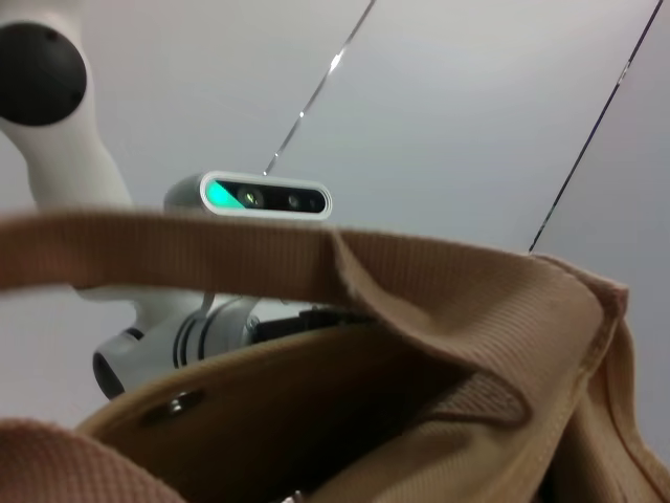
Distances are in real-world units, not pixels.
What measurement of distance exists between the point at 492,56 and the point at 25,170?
2.107 feet

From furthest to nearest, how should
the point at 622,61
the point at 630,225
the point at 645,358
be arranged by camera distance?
the point at 622,61, the point at 630,225, the point at 645,358

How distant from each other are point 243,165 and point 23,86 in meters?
0.45

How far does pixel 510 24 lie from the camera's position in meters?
0.94

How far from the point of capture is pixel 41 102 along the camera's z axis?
370 millimetres

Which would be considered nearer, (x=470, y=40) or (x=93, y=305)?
(x=93, y=305)

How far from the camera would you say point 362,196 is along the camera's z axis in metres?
0.87

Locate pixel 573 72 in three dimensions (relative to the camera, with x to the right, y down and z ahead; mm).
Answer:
(353, -276, 979)

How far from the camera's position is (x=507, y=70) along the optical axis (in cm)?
93.9

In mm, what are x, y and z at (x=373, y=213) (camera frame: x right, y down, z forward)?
(43, -55, 874)

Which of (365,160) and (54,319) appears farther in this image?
(365,160)

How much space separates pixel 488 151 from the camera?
3.062 ft

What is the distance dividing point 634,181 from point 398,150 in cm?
32.7

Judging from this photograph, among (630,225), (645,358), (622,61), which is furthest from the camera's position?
(622,61)

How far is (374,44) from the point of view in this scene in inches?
34.08

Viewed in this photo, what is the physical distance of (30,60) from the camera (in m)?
0.36

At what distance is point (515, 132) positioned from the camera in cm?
94.8

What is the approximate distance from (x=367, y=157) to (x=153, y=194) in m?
0.29

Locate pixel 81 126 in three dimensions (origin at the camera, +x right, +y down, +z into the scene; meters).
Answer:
(-0.157, -0.076, 0.386)

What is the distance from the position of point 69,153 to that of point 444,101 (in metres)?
0.62

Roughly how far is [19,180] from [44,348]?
0.19 m

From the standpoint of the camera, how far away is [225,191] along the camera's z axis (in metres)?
0.33

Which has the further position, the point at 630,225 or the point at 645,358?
the point at 630,225
